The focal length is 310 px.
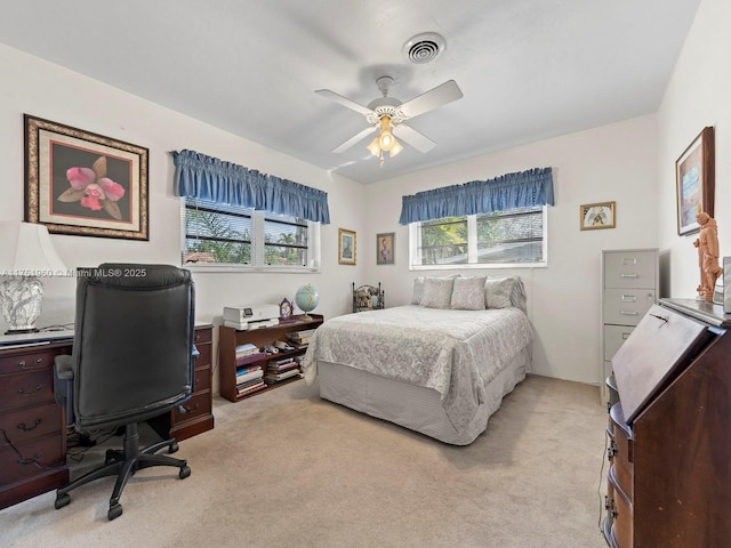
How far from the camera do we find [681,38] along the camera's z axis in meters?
1.93

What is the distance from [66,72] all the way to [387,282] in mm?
3860

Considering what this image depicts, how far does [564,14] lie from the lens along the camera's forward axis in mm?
1749

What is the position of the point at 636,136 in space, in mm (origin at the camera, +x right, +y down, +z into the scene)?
(2613, -1326, 3010)

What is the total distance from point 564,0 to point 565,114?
58.7 inches

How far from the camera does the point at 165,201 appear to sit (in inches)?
110

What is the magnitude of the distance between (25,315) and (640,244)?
4.89 m

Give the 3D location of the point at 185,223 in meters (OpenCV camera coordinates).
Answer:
(-1.71, -0.48, 2.97)

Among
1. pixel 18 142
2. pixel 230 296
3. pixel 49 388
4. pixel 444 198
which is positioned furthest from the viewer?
pixel 444 198

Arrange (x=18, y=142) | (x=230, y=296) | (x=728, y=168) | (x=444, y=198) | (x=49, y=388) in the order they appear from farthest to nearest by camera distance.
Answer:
(x=444, y=198)
(x=230, y=296)
(x=18, y=142)
(x=49, y=388)
(x=728, y=168)

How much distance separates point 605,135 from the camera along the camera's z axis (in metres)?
3.16

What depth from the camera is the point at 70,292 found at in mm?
2266

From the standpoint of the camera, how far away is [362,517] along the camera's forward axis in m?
1.49

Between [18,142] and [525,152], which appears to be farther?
[525,152]

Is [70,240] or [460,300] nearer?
[70,240]

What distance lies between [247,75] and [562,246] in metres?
3.43

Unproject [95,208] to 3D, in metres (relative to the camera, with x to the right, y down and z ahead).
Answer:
(-2.06, -0.50, 2.38)

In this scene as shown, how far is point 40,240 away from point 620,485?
3.00 meters

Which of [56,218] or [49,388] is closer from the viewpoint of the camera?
[49,388]

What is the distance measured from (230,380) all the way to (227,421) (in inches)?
19.8

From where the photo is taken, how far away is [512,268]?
12.1 ft

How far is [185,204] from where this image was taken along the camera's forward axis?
9.71ft

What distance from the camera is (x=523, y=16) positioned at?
1.76m
